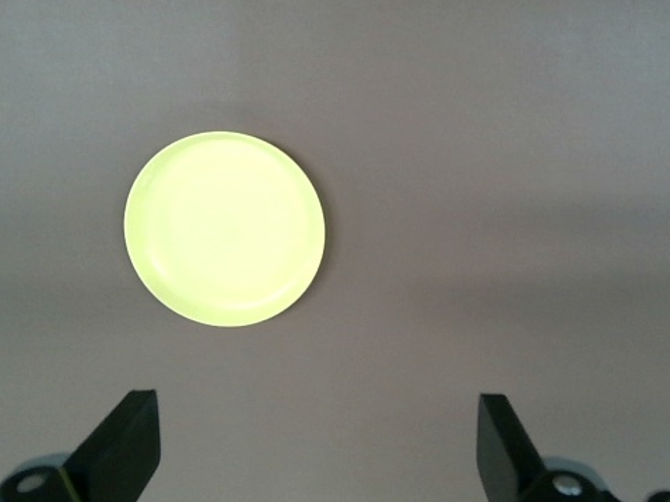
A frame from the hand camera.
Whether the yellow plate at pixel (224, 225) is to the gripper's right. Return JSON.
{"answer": false}
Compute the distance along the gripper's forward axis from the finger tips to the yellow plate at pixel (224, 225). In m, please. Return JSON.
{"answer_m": 0.354}
